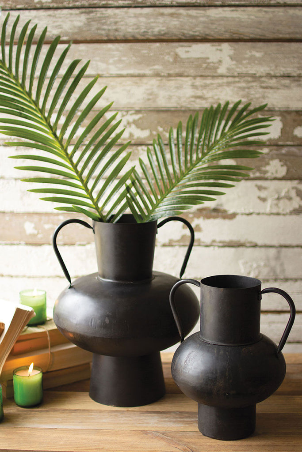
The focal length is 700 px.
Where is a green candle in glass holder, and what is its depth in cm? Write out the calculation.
Position in the image: (27, 386)
Opposite edges: (27, 367), (28, 407)
Apparent size = sqrt((28 - 27)**2 + (407 - 367)**2) = 40 px
Actual size ~ 7.7 cm
Depth = focal length * actual size / apparent size = 700 * 7.7 / 40 = 134.8 cm
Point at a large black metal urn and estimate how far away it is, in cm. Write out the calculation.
Position in the image: (125, 312)
Opposite edges: (124, 216), (126, 406)
Apparent size = sqrt((126 - 124)**2 + (406 - 216)**2) = 190 px
Actual size ~ 35.7 cm
Depth = focal length * actual size / apparent size = 700 * 35.7 / 190 = 131.5 cm
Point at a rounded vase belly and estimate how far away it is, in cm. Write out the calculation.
Position in the image: (124, 315)
Opposite edges: (53, 316), (199, 312)
Apparent size = sqrt((199 - 53)**2 + (316 - 312)**2) = 146 px
Actual size ~ 26.8 cm
Depth = focal length * actual size / apparent size = 700 * 26.8 / 146 = 128.5 cm
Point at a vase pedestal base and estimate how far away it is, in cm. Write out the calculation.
Position in the image: (127, 379)
Opposite edges: (90, 380), (163, 379)
Apparent size = sqrt((163 - 90)**2 + (380 - 379)**2) = 73 px
Actual size ~ 14.2 cm
Depth = focal length * actual size / apparent size = 700 * 14.2 / 73 = 136.2 cm
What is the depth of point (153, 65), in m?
1.668
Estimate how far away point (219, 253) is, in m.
1.718
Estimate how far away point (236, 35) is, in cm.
164.9
